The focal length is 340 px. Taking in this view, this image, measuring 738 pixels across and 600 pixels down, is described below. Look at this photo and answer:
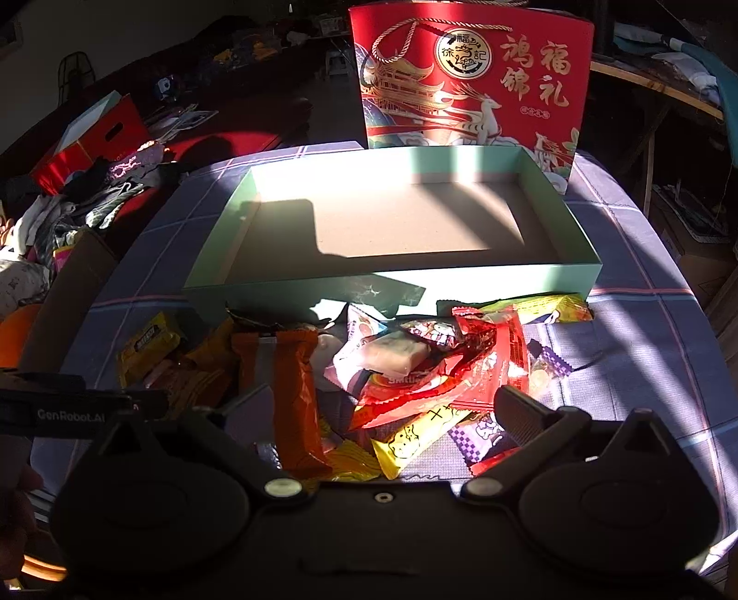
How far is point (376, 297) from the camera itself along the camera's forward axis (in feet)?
0.942

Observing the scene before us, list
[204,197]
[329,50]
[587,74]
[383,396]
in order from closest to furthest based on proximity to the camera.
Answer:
[383,396]
[587,74]
[204,197]
[329,50]

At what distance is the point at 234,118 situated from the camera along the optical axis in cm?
101.2

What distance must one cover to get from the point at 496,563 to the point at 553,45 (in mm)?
459

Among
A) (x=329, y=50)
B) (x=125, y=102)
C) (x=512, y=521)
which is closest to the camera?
(x=512, y=521)

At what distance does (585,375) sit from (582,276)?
0.087 metres

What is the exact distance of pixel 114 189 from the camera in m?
0.653

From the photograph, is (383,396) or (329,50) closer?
(383,396)

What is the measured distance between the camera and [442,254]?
0.359 m

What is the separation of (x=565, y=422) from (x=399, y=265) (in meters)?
0.288

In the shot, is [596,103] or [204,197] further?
[596,103]

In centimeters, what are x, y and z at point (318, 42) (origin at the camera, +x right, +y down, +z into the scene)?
(-64.8, -264.4, 268.9)

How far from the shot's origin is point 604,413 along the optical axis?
0.746 ft

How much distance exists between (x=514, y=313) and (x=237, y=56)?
314.5cm

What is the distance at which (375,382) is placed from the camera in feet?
0.760

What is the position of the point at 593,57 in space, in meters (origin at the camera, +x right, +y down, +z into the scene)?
(0.360, -0.422, 0.386)

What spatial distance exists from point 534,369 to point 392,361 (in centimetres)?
11.6

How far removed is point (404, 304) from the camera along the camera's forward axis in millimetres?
295

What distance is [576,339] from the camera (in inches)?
10.87

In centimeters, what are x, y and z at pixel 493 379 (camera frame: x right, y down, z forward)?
(7.8, 5.2, 22.8)

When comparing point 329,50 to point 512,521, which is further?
point 329,50

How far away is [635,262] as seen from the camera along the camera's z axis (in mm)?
335

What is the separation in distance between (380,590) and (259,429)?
82 mm
